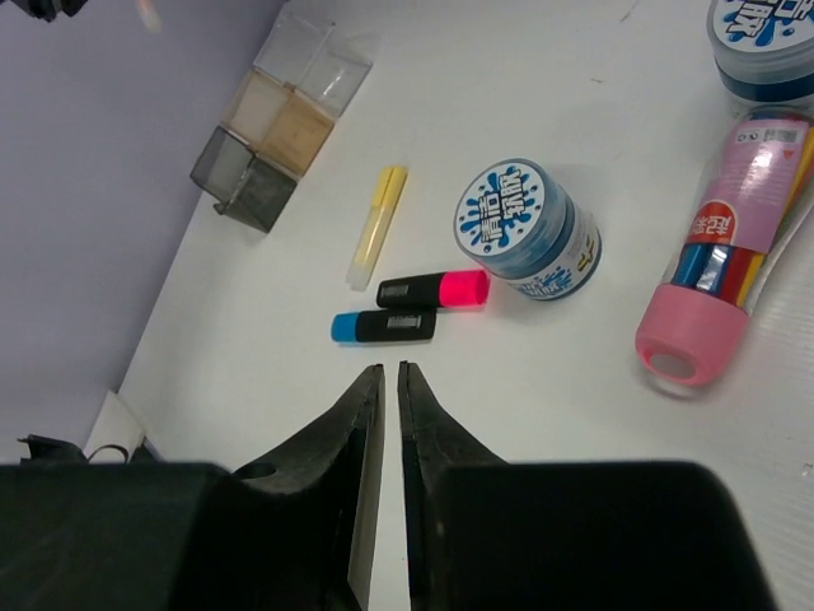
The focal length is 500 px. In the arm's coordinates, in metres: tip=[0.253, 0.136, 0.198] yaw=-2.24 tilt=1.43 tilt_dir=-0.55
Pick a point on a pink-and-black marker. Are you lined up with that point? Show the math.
Pink-and-black marker: pixel (448, 289)
Going straight down, the gripper lands at: (614, 466)
Gap right in the image ~ -0.086 m
Gap up in the image ~ 0.132 m
Image right, in the arm's axes = (cos(yaw), sin(yaw)) = (cos(-2.24), sin(-2.24)) = (-0.620, -0.784)
Image up, in the arm's axes = (-sin(yaw), cos(yaw)) = (0.784, -0.620)
Move = gap right * image right + gap up * image up = -0.086 * (-0.620, -0.784) + 0.132 * (0.784, -0.620) = (0.157, -0.014) m
Goal = tip + move = (0.253, 0.136) + (0.157, -0.014) = (0.410, 0.122) m
Length of the move = sqrt(0.157**2 + (-0.014)**2) = 0.158 m
Lined up (within 0.02 m)? 0.158 >= 0.02, so no
